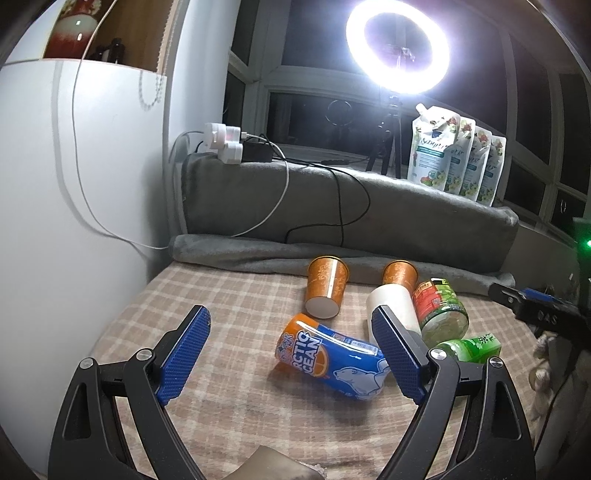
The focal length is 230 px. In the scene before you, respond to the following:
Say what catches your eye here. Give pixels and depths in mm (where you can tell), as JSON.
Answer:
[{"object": "white wall", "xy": [74, 184]}, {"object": "ring light", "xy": [399, 48]}, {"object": "grey blanket roll", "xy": [332, 210], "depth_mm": 408}, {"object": "power strip", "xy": [229, 142], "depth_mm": 375}, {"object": "white cup", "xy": [393, 306]}, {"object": "checked cloth", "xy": [229, 295], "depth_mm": 352}]

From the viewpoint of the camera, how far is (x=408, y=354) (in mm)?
72

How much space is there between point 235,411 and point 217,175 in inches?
15.16

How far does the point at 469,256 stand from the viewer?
1.356 ft

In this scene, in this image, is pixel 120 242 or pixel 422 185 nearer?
pixel 120 242

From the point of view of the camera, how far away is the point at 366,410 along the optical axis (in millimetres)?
193

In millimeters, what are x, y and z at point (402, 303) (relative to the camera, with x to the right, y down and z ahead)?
(149, 77, 274)

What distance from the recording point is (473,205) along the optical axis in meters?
0.373

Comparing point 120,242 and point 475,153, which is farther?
point 475,153

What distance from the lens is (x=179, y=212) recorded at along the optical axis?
438 mm

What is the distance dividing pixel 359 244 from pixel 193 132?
46.6cm

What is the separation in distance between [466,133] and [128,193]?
76.5cm

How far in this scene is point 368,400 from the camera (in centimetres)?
20.4

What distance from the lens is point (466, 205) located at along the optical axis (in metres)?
0.373

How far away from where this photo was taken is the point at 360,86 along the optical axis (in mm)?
868

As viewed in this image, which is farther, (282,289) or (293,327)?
(282,289)

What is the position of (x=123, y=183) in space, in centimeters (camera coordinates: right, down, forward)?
(-28.5, -10.6, 29.8)

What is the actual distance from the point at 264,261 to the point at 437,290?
301 millimetres
